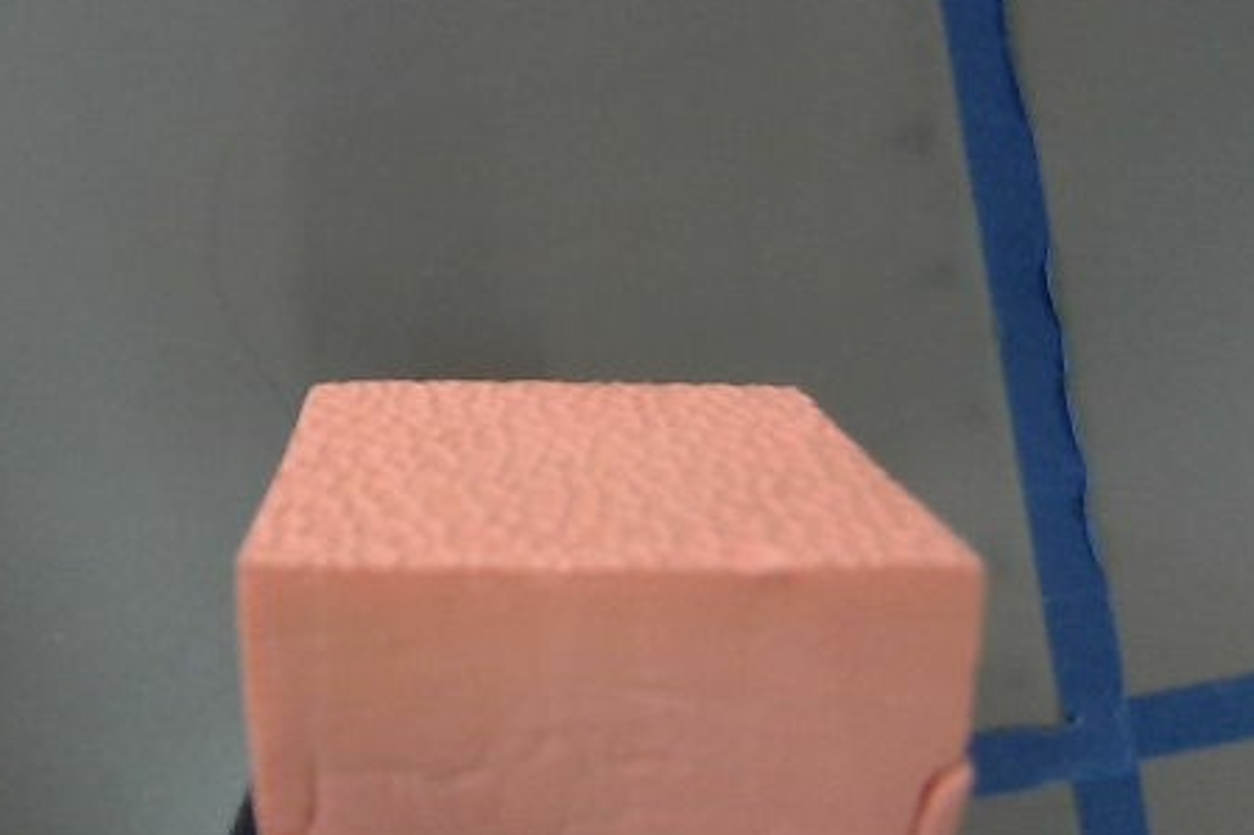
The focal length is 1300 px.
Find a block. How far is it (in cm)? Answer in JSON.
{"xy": [613, 657], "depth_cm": 10.9}
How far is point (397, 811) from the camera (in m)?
0.11
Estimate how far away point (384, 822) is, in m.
0.11
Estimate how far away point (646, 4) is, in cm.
18.3
